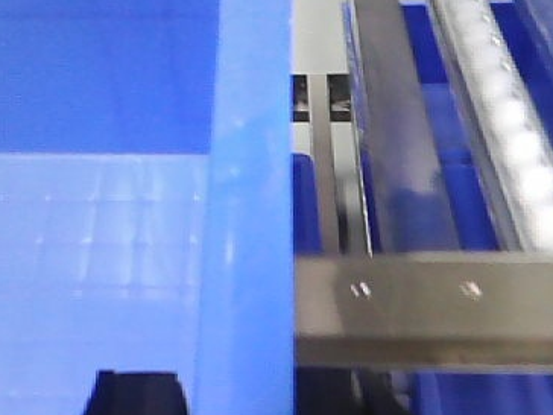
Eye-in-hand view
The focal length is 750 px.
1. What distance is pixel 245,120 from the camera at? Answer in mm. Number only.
149
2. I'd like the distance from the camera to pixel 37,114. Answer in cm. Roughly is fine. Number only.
31
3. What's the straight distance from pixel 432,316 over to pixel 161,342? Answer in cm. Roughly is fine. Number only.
16
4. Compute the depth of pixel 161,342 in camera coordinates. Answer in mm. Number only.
284
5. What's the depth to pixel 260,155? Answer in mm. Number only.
143
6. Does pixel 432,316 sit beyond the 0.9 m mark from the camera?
no
